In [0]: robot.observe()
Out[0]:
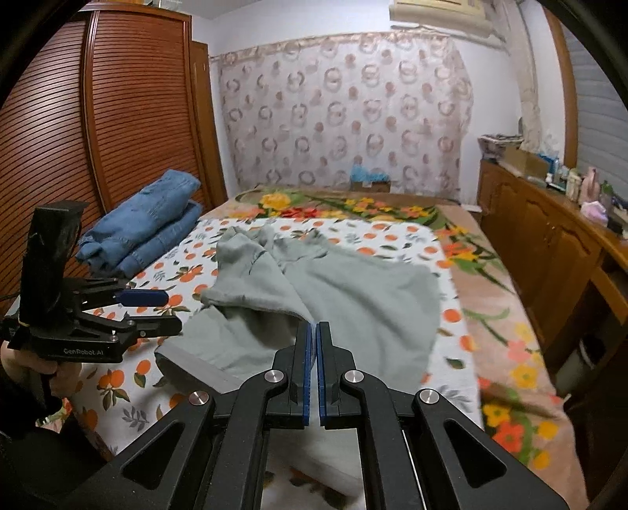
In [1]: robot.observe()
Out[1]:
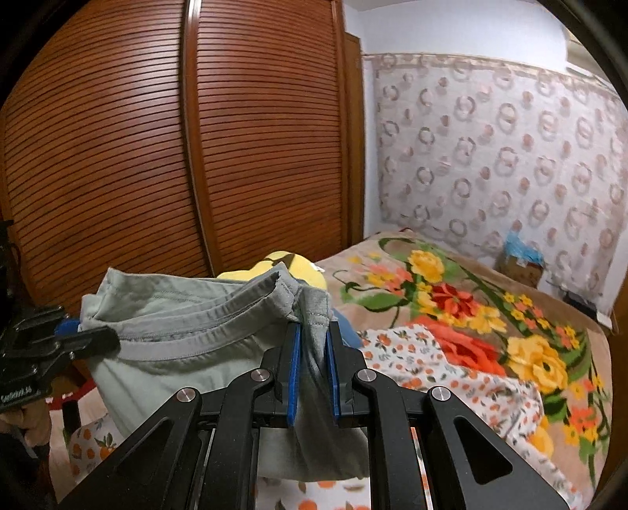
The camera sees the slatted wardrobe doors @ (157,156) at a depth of fifty-eight centimetres.
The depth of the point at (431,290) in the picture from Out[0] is twenty-nine centimetres.
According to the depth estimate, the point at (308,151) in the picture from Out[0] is one hundred ninety-three centimetres from the camera.
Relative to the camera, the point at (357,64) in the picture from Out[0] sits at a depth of one hundred forty-one centimetres.
